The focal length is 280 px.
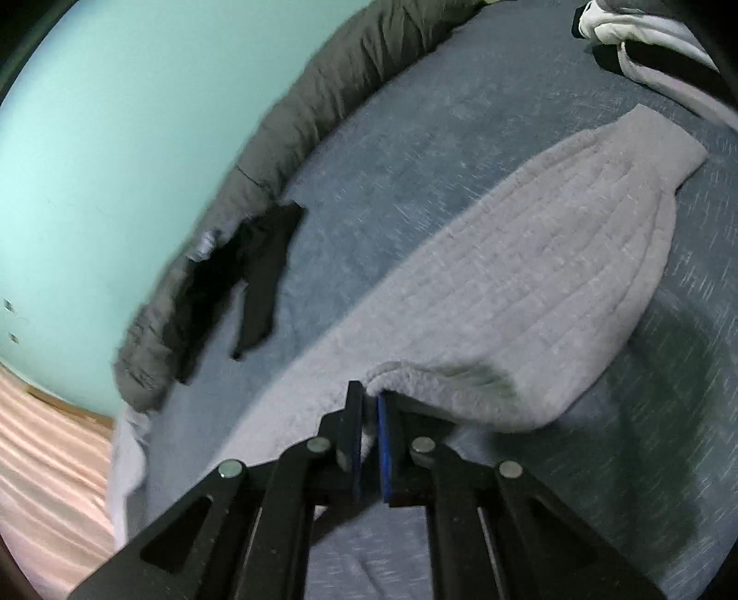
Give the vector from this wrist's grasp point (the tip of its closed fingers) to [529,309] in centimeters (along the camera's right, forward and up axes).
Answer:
(8.7, 0.8, 3.9)

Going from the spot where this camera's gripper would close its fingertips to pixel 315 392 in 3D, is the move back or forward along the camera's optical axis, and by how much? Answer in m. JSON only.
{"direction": "forward", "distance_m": 0.099}

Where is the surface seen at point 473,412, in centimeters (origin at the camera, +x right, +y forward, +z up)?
(5.1, 12.6, -4.8)

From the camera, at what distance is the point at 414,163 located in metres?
0.302

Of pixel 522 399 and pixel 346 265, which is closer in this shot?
pixel 522 399

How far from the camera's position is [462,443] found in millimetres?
141

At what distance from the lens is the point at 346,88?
18.71 inches

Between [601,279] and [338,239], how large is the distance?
11.71 inches

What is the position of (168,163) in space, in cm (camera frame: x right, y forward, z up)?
(-71.4, 71.0, 54.0)

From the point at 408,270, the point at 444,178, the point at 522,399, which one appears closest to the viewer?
the point at 522,399

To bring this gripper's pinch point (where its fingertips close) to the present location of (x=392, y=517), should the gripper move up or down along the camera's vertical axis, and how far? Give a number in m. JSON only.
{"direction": "down", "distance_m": 0.097}

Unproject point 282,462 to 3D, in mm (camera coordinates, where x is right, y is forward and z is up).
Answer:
(-24, 68, -41)

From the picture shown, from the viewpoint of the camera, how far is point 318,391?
22.7 centimetres

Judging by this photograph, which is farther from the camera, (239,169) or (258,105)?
(258,105)

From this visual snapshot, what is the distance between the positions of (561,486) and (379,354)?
14.9 cm

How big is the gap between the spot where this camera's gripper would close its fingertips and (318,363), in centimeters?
11.7

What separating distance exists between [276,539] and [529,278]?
16.5 centimetres

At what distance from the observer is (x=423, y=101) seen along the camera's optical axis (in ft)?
1.172

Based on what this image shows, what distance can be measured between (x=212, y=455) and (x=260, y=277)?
31.8cm

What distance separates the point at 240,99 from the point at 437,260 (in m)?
0.968

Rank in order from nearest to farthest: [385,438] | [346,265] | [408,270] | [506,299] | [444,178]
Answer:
[385,438] → [506,299] → [408,270] → [444,178] → [346,265]

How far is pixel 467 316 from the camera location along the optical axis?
16.7cm

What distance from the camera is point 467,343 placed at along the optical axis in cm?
16.0

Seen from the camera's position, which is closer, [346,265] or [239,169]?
[346,265]

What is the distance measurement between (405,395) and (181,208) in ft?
3.580

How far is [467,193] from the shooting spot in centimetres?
22.2

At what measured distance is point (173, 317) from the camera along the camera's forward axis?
0.567 metres
